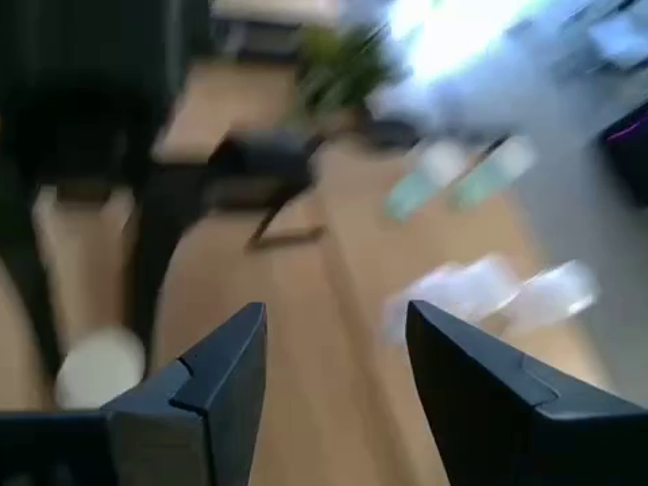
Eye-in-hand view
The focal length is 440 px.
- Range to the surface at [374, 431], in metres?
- about 0.42m
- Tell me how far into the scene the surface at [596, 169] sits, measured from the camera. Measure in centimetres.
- about 241cm
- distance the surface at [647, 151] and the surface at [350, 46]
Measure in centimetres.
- about 241cm
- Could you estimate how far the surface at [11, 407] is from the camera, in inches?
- about 12in
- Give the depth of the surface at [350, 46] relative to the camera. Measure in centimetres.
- about 51cm
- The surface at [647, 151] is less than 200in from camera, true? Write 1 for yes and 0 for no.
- 1
